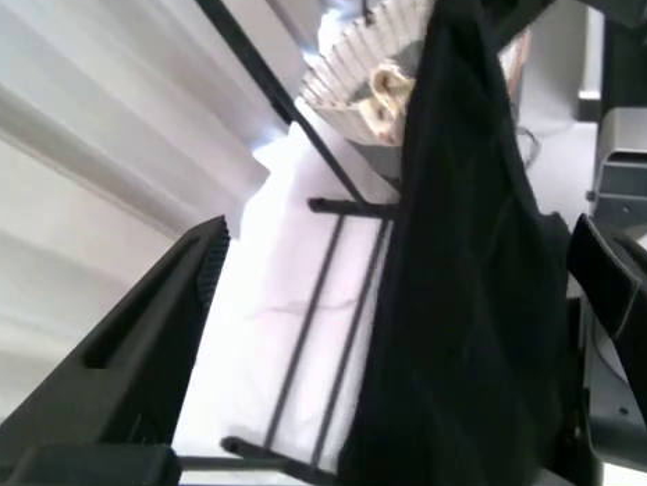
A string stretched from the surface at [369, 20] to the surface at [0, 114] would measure 76.9 cm.
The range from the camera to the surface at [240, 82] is 136.4 cm.
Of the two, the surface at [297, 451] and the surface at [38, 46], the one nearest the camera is the surface at [38, 46].
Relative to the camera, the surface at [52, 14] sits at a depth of 93.5 cm.
